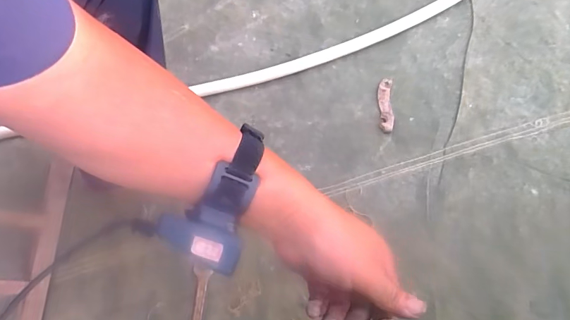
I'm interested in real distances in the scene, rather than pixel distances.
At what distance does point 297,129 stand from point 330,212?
35.7 cm

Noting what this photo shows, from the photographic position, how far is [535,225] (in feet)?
1.940

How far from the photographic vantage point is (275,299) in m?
0.591

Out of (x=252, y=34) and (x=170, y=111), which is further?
(x=252, y=34)

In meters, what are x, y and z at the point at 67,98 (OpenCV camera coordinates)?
(-0.139, -0.040, 0.253)

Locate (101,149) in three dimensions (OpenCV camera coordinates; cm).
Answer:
(-12.8, -0.8, 27.6)

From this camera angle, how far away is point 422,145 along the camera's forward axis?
64.5cm

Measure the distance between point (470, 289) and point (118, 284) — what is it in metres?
0.523

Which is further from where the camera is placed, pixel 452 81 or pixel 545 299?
pixel 452 81

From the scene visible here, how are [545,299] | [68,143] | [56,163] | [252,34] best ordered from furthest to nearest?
[252,34]
[56,163]
[545,299]
[68,143]

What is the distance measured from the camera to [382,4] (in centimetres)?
72.7

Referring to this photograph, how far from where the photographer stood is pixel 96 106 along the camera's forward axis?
0.263m

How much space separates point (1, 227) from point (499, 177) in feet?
2.473

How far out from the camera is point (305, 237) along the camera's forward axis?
31.9 cm

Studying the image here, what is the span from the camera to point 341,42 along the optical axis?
2.297ft

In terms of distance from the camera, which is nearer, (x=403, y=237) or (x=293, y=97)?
(x=403, y=237)

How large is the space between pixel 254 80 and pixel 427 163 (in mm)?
322

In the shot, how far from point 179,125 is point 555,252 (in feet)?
1.876

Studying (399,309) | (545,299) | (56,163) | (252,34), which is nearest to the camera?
(399,309)

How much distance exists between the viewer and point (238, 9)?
2.441 feet

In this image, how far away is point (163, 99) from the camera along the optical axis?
28.4 cm

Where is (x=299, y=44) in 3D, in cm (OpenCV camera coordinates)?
(2.6, -21.0, 71.5)

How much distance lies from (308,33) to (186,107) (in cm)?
48.2
